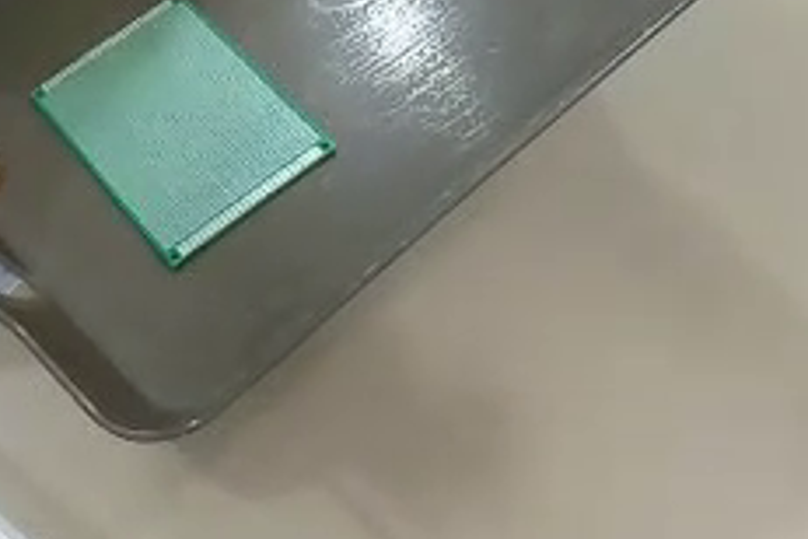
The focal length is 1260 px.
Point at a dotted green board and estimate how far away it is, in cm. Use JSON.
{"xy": [183, 131], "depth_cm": 52.7}
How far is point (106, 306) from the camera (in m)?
0.494
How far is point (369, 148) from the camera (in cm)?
52.3
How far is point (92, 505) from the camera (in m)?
0.600
